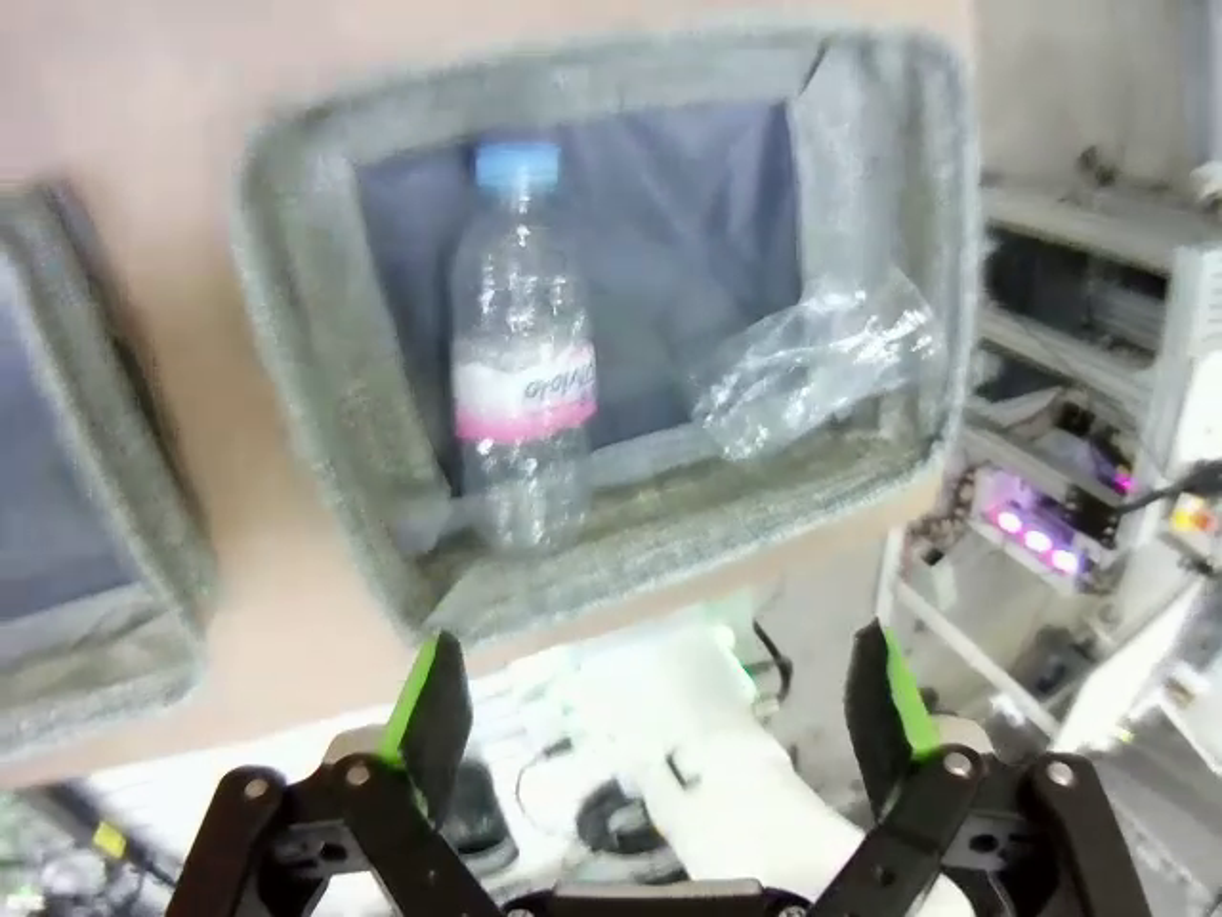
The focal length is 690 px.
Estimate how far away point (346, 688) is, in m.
0.360
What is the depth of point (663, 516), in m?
0.330
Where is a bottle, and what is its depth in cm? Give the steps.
Pixel: (524, 352)
Opposite edges: (453, 347), (592, 347)
Span in the image = 592 − 453 = 139 px
Real span ≈ 5.6 cm
Depth = focal length × real span ÷ span in the image = 690 × 5.6 ÷ 139 = 27.8 cm
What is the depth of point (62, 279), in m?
0.178
